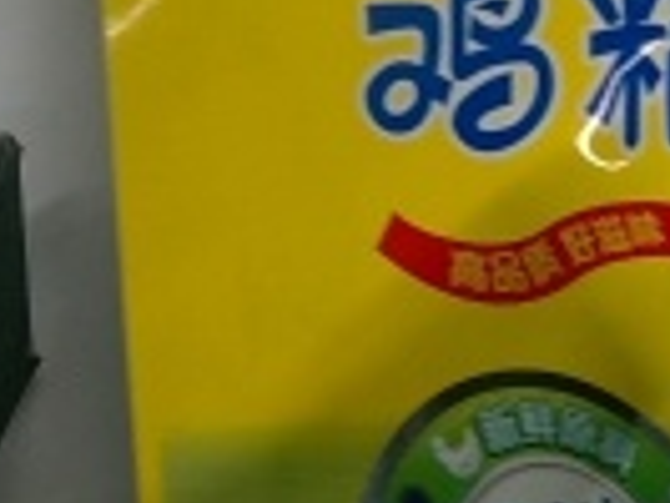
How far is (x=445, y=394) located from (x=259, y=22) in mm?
39

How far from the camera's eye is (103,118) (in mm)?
111

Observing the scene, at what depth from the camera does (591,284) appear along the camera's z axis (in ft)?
0.373

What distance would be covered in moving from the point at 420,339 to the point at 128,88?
0.035 m

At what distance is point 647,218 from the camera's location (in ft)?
0.390

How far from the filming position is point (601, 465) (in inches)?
4.22

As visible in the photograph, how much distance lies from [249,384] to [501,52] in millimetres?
46

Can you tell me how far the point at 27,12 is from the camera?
0.363 ft

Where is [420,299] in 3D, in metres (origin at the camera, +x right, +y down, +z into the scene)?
(0.008, 0.004, 0.104)

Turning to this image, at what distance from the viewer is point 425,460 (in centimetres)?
9.9

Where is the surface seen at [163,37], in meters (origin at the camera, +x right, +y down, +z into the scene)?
(-0.016, -0.020, 0.099)

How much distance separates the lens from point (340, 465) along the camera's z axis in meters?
0.096

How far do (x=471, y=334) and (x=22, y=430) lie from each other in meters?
0.043

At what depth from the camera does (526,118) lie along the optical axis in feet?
0.378

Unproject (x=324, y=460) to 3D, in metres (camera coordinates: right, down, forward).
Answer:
(-0.001, 0.018, 0.095)

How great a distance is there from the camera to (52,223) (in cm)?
10.8

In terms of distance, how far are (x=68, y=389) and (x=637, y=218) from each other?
6.1 centimetres
